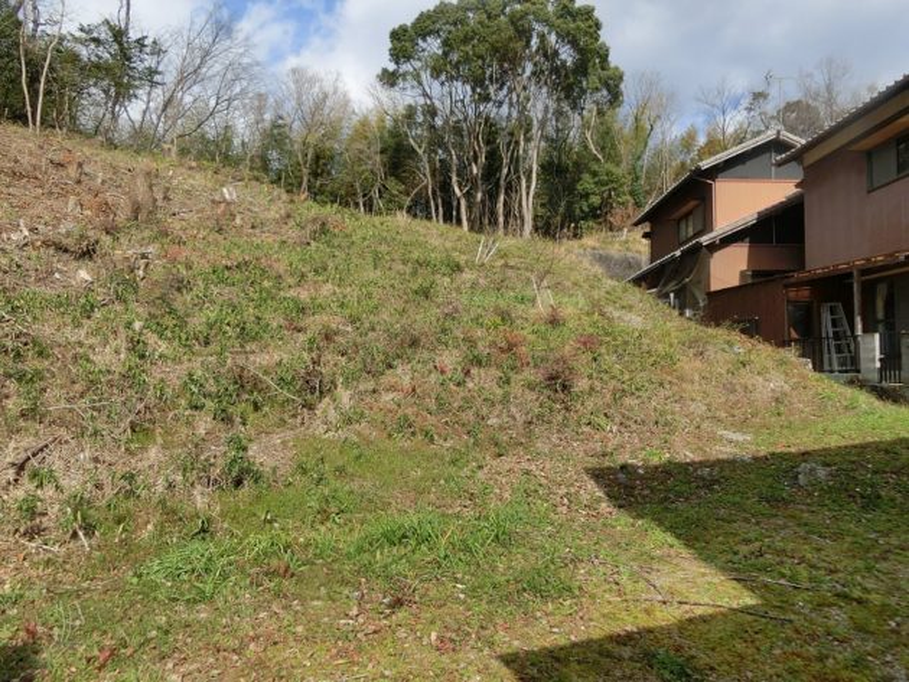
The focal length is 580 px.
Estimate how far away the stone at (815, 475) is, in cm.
655.5
